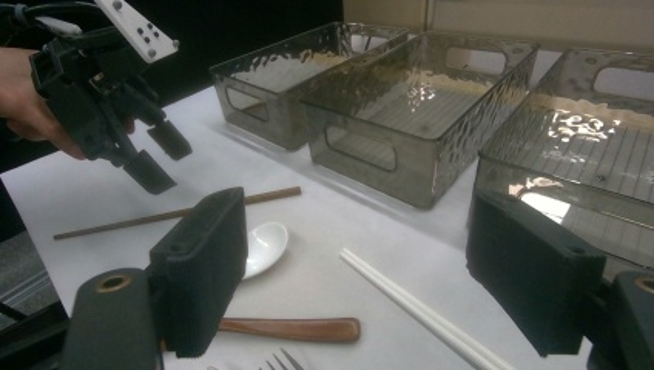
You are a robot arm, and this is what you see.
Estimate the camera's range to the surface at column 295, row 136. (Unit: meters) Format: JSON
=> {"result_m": 0.398}
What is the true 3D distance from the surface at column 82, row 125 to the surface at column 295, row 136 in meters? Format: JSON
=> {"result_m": 0.211}
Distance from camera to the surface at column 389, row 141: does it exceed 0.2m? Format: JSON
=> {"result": true}
